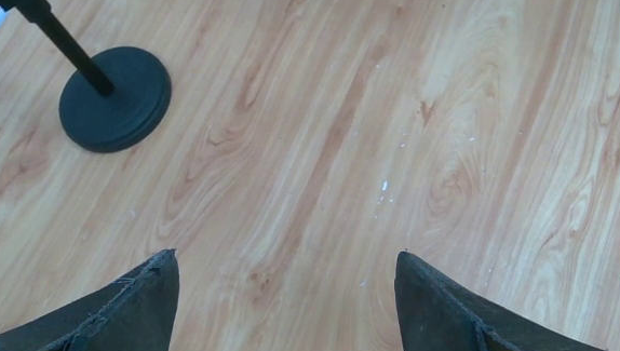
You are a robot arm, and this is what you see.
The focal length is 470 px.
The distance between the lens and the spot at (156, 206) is 40.3 cm.
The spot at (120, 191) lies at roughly 41.7 cm from the camera.
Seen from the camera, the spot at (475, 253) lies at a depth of 34.0 cm.
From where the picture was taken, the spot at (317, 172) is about 39.0 cm away.
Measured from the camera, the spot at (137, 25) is 50.0 cm away.
